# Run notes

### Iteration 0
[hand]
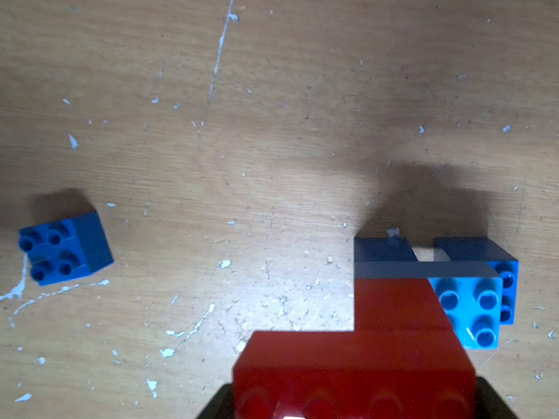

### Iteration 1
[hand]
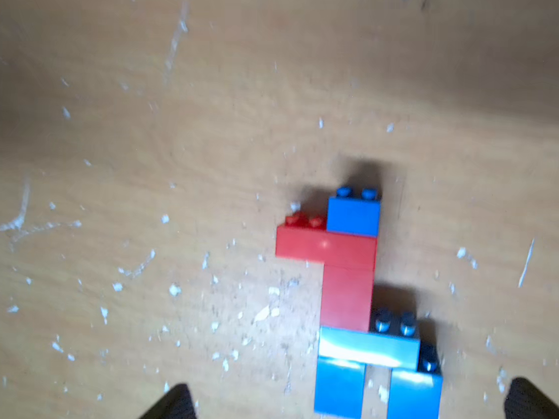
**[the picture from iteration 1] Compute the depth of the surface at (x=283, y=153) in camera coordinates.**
about 23.5 cm

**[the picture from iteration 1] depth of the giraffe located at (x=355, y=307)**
about 19.4 cm

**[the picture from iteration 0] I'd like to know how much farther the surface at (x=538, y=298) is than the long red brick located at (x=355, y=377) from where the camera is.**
about 9.7 cm

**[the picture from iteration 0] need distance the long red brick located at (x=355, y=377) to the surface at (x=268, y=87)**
about 14.9 cm

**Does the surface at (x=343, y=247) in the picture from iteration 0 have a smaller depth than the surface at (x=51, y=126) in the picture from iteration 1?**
yes

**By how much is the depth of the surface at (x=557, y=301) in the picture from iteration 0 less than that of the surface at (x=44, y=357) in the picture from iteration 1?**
15.8 cm

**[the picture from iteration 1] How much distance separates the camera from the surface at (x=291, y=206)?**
about 23.8 cm

